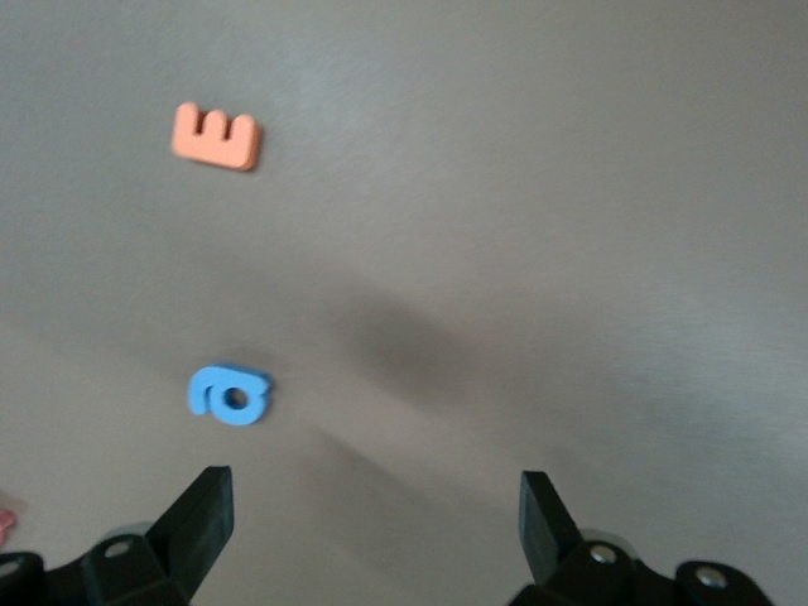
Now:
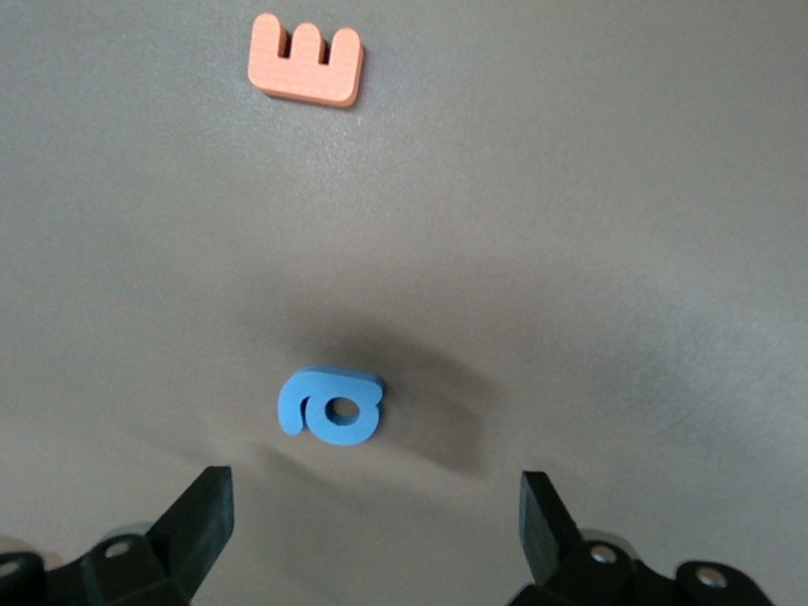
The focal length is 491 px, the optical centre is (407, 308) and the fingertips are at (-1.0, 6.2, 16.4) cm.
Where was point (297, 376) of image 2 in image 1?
[202, 370]
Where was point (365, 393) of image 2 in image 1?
[253, 385]
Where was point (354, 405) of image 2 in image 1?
[245, 394]
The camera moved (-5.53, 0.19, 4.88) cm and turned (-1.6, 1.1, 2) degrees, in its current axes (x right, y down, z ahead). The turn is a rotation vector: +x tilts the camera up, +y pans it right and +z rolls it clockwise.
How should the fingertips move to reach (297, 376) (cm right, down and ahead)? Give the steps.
Same point in image 1: (202, 370)
Lens distortion: small
Without the rotation = (202, 370) rotated by (1.6, -1.1, -2) degrees = (194, 364)
Parallax in x = 194 - 297 = -103 px
Pixels from centre = 194 - 407 = -213 px
Depth = (focal length * move right - pixels from centre * move ahead) / parallax = (491 * (-5.53) - (-213) * 4.88) / (-103) = (-2715.23 - (-1039.44)) / (-103) = -1675.79 / (-103) = 16.3 cm
Right of the camera = (x - centre x) * depth / focal length = (297 - 407) * 16.3 / 491 = -3.7 cm
Down from the camera = (y - centre y) * depth / focal length = (376 - 308) * 16.3 / 491 = 2.3 cm
From the fingertips = (right, down, depth) - fingertips = (-3.7, 2.3, 16.3) - (-1.0, 6.2, 16.4) = (-2.7, -3.9, -0.1) cm
If I closed now, would that point be between the fingertips? no
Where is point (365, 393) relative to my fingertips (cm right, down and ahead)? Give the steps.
Same point in image 1: (253, 385)
Lens distortion: small
Without the rotation = (253, 385) rotated by (1.6, -1.1, -2) degrees = (246, 377)
Parallax in x = 246 - 365 = -119 px
Pixels from centre = 246 - 407 = -161 px
Depth = (focal length * move right - pixels from centre * move ahead) / parallax = (491 * (-5.53) - (-161) * 4.88) / (-119) = (-2715.23 - (-785.68)) / (-119) = -1929.55 / (-119) = 16.2 cm
Right of the camera = (x - centre x) * depth / focal length = (365 - 407) * 16.2 / 491 = -1.4 cm
Down from the camera = (y - centre y) * depth / focal length = (393 - 308) * 16.2 / 491 = 2.8 cm
From the fingertips = (right, down, depth) - fingertips = (-1.4, 2.8, 16.2) - (-1.0, 6.2, 16.4) = (-0.4, -3.4, -0.2) cm
If I closed now, would that point be between the fingertips? no
